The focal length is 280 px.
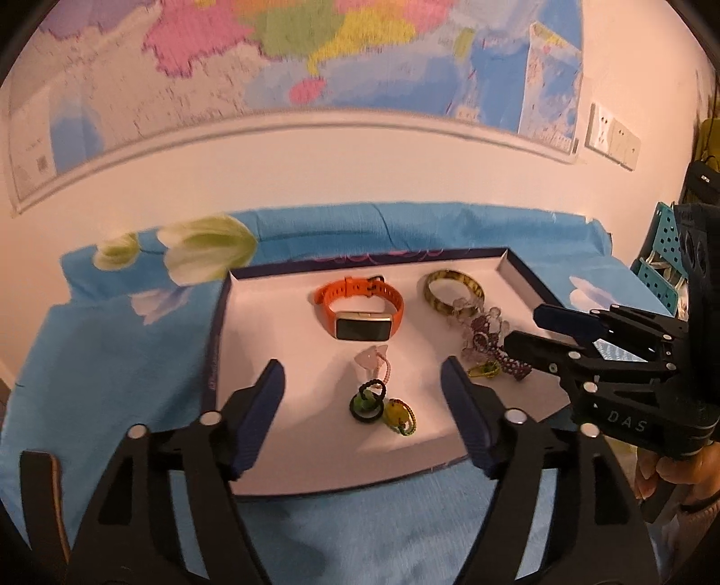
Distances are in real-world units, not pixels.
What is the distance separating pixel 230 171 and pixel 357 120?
14.8 centimetres

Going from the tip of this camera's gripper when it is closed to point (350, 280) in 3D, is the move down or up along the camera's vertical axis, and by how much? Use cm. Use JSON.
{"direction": "up", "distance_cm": 4.4}

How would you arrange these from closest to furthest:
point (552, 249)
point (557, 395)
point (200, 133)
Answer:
point (557, 395) < point (200, 133) < point (552, 249)

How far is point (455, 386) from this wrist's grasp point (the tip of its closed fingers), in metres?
0.050

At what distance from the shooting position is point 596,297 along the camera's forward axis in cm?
27.6

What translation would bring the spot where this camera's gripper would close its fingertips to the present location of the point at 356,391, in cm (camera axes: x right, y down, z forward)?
(-0.4, 3.4, 4.9)

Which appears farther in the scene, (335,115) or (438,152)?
(438,152)

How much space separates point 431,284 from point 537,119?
0.981ft

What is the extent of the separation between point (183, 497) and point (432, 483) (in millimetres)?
152

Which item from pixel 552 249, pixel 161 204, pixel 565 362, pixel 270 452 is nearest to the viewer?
pixel 565 362

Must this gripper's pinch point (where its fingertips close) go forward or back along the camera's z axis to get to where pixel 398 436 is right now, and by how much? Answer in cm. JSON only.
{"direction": "forward", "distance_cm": 2.5}

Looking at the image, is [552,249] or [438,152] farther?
[552,249]

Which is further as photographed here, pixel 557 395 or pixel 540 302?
pixel 540 302

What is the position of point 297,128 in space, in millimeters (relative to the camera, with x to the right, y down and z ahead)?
(-67, -168, 249)

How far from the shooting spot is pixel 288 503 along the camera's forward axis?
0.118 m

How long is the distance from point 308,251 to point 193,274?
0.466 feet

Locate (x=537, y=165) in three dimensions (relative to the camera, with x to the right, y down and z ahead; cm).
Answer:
(27.0, -19.1, 33.0)

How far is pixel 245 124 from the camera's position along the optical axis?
231mm

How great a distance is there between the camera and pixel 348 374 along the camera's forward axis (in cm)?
19.0

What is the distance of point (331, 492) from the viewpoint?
107mm

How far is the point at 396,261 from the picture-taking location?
0.865 ft

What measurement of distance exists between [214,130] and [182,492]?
1.036ft

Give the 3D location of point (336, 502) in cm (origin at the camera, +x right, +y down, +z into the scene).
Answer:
(-1.4, 11.9, 12.1)

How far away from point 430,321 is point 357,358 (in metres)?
0.076

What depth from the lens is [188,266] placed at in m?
0.280

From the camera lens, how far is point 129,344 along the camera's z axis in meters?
0.184

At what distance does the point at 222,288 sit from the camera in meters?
0.208
